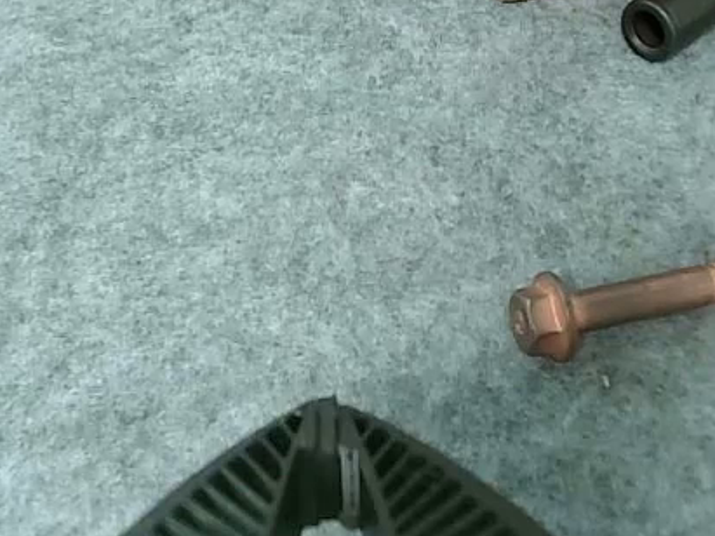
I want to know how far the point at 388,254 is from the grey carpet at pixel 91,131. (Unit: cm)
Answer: roughly 8.8 centimeters
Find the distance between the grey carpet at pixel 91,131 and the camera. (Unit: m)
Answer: roughly 0.215 meters
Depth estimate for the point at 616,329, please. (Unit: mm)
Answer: roughly 182 millimeters
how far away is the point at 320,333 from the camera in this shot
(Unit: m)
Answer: roughly 0.186 meters
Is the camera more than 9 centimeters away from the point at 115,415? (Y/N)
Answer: Y
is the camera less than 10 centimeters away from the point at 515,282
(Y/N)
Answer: N
